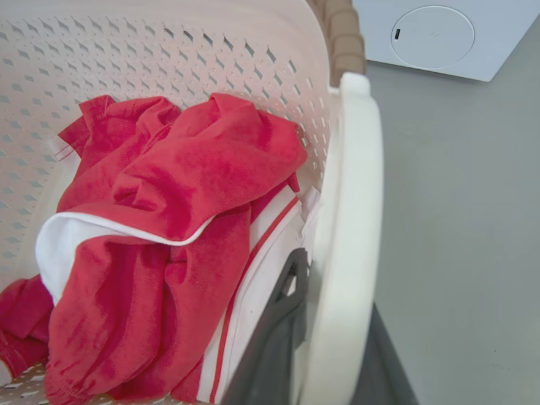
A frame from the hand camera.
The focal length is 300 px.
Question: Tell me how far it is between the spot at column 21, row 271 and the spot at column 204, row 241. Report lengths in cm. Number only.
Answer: 19.1

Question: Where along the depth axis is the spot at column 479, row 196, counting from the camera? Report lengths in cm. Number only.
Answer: 19.2

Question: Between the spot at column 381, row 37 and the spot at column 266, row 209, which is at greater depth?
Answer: spot at column 381, row 37

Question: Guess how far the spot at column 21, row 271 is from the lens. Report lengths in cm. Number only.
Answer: 25.5

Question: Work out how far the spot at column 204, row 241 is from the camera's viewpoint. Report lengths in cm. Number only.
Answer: 15.4

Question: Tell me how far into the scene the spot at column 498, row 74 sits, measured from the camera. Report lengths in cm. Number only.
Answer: 20.2

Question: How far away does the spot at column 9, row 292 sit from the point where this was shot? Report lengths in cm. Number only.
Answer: 17.5

